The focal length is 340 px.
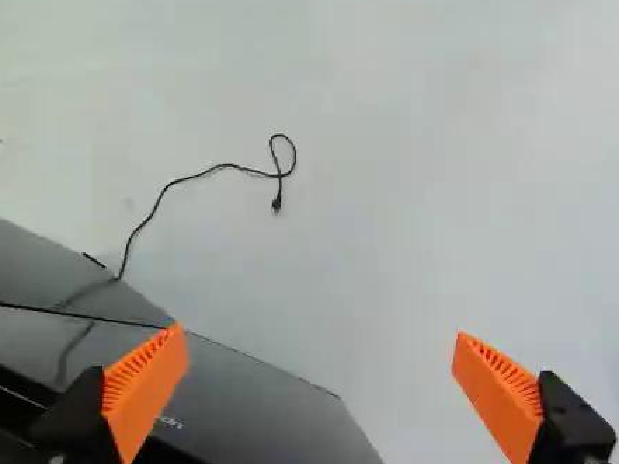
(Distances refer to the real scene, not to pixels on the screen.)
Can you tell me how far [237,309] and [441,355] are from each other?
0.618m

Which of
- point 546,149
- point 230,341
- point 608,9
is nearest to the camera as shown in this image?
point 230,341

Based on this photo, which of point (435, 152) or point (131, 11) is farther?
point (131, 11)

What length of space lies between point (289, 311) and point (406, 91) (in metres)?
0.889

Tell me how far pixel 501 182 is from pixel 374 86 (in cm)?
56.6

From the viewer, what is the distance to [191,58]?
4.312 feet

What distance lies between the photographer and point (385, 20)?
136.4 centimetres

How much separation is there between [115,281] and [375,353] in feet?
2.519

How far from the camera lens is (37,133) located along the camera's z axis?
1.213 m

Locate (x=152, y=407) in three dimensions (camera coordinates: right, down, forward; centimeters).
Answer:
(-6.7, 7.5, 13.9)

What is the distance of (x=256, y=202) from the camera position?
1.117 meters

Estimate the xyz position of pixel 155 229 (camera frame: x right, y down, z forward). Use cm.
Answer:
(-48.7, -0.4, 108.8)

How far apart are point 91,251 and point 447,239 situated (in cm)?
111.9

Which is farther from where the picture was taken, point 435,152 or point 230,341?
point 435,152

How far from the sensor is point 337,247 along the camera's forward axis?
1.063m

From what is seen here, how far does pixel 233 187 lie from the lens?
1137mm

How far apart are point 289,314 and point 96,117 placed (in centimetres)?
96.7

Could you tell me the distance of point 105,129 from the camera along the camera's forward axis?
1214mm

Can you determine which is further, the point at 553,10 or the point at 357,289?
the point at 553,10

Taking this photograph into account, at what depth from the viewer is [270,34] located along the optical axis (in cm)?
135.0

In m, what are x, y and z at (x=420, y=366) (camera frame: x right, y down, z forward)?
(0.323, 0.395, 0.934)

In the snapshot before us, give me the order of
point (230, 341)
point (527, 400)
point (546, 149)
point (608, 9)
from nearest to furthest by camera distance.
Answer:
point (527, 400) < point (230, 341) < point (546, 149) < point (608, 9)

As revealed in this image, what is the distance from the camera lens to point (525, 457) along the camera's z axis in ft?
0.357
